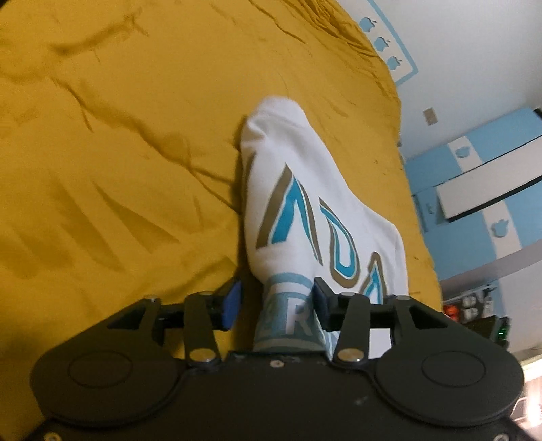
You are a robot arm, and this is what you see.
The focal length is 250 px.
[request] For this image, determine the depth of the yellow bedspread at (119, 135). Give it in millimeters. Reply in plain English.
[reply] Relative to the camera, the yellow bedspread at (119, 135) sits at a depth of 118 millimeters.
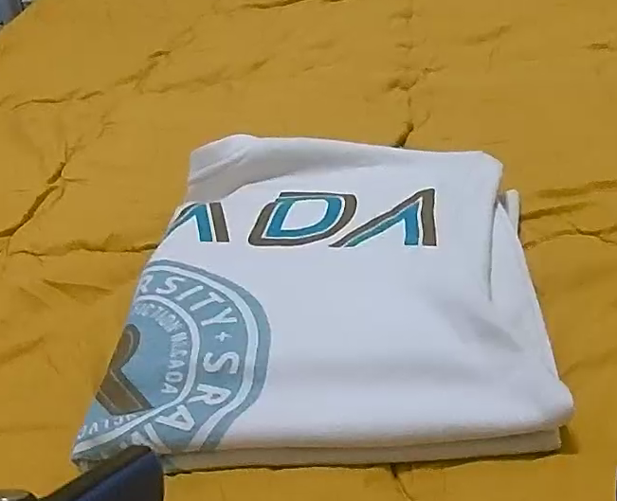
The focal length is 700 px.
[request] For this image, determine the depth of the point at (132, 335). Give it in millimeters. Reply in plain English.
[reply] Relative to the camera, the point at (132, 335) sits at a depth of 376 millimeters.
